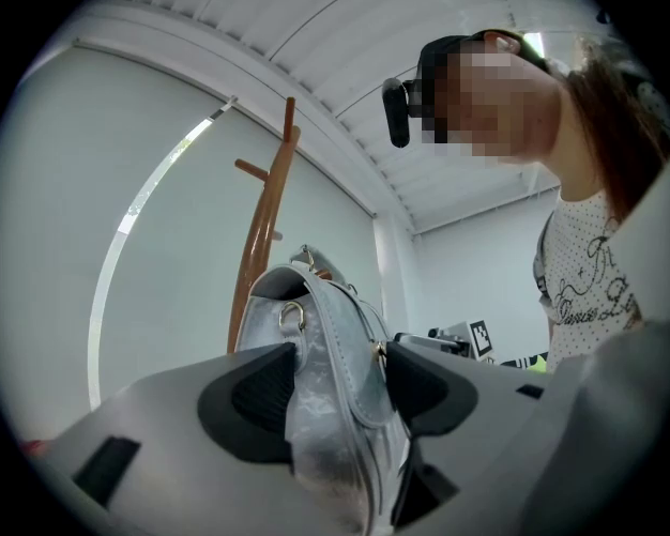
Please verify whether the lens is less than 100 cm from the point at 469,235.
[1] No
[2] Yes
1
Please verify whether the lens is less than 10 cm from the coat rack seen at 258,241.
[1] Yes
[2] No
2
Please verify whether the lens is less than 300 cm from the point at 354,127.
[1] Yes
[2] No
1
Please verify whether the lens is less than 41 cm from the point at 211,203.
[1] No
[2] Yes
1
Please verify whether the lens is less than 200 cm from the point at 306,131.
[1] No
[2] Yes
2
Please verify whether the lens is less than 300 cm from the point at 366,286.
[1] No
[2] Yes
2
